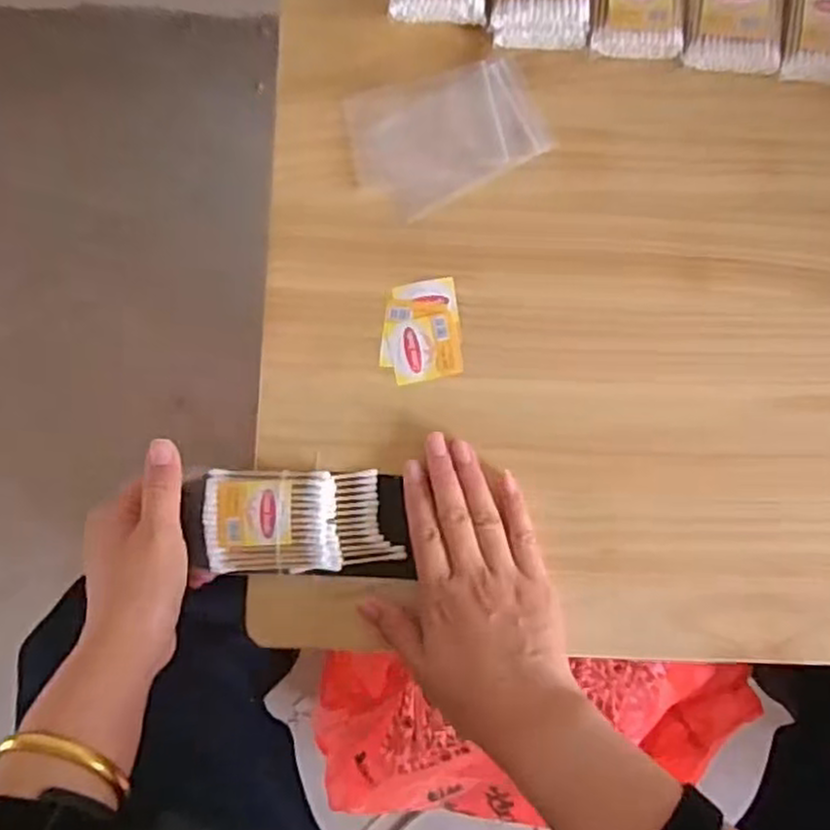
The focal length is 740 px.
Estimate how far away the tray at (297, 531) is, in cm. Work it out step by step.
Edge pixels: (182, 524), (408, 525)
True size ≈ 13.6 cm
Apparent size = √((408 - 182)² + (525 - 524)²) = 226 px
Distance = focal length × true size / apparent size = 740 × 13.6 / 226 = 44.5 cm
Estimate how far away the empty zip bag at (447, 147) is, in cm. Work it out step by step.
Edge pixels: (353, 171), (541, 116)
True size ≈ 12.3 cm
Apparent size = √((541 - 353)² + (171 - 116)²) = 196 px
Distance = focal length × true size / apparent size = 740 × 12.3 / 196 = 46.4 cm
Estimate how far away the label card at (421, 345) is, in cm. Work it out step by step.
Edge pixels: (387, 348), (461, 348)
True size ≈ 4.6 cm
Apparent size = 461 - 387 = 74 px
Distance = focal length × true size / apparent size = 740 × 4.6 / 74 = 46.0 cm
